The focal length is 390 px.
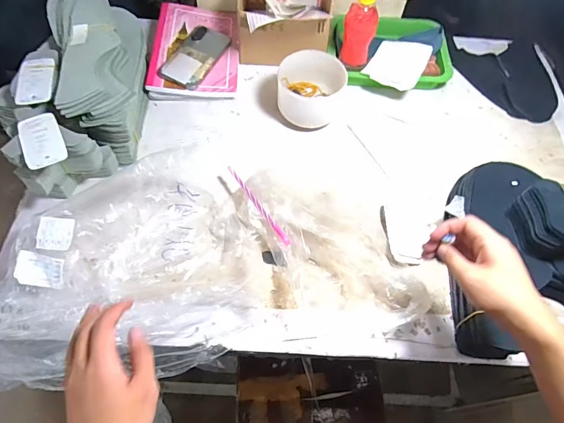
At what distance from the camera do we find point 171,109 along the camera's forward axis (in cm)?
77.3

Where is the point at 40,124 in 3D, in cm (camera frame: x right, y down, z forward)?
(-36.0, -12.9, 57.9)

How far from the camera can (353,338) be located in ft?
1.840

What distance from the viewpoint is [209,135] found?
74.9 centimetres

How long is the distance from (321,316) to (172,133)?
1.448 ft

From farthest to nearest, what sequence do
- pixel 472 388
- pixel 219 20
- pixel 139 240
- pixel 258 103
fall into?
pixel 472 388
pixel 219 20
pixel 258 103
pixel 139 240

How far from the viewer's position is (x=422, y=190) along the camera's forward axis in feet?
2.394

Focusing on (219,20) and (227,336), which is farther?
(219,20)

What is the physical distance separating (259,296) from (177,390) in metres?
0.869

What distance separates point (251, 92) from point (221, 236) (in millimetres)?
329

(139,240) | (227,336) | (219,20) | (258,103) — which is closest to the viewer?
(227,336)

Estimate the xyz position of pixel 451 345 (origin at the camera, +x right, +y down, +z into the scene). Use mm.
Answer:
(245, 194, 561)

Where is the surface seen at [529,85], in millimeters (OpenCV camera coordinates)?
(554, -282, 872)

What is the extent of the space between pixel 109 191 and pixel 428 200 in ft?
1.785

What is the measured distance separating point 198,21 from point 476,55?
24.91 inches

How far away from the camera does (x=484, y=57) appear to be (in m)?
0.871

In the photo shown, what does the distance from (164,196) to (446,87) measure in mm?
638

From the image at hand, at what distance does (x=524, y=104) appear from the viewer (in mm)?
853

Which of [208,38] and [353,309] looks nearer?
[353,309]

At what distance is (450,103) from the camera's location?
0.826 meters

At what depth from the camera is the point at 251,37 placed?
777mm

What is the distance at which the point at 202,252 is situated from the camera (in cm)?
60.7
